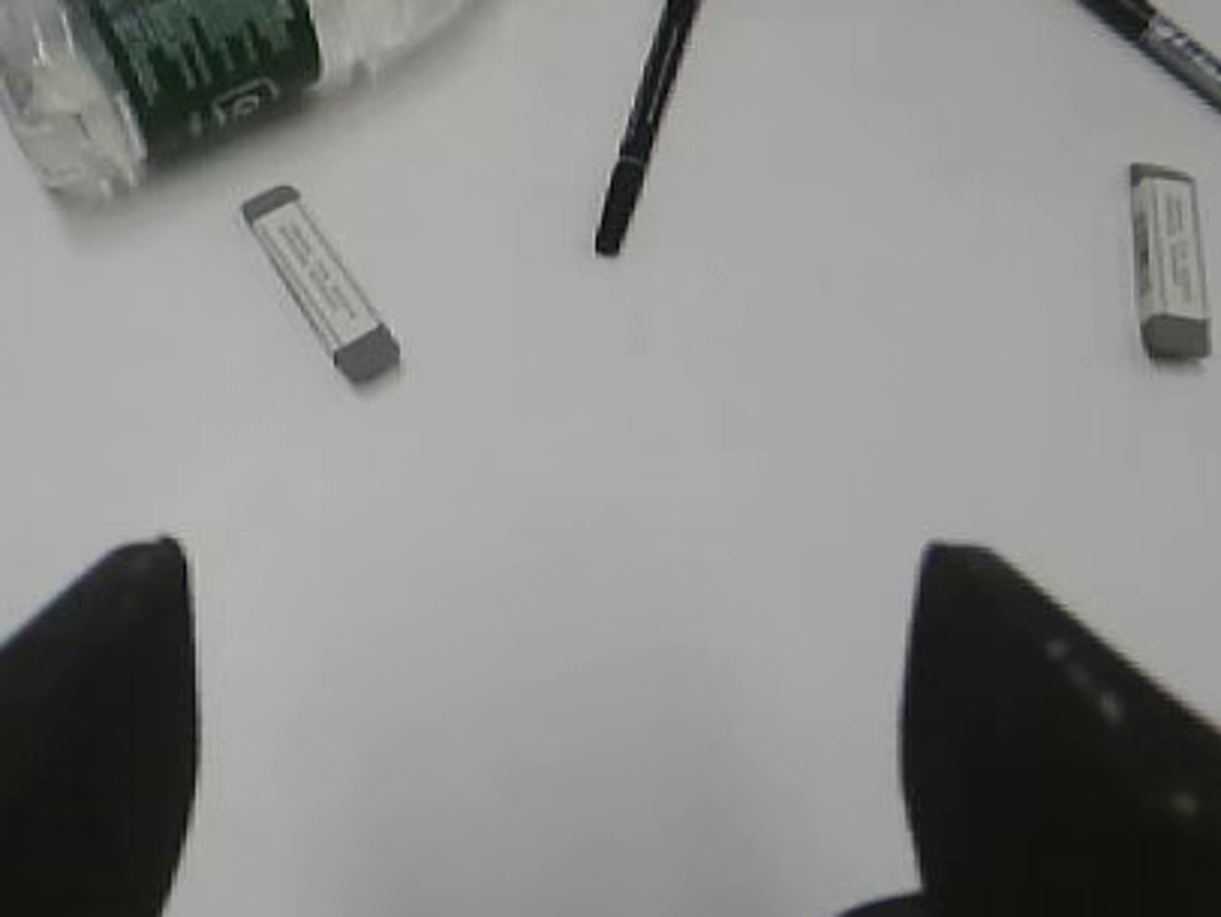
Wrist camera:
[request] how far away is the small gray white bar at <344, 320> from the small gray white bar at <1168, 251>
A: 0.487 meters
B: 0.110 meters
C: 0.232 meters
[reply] C
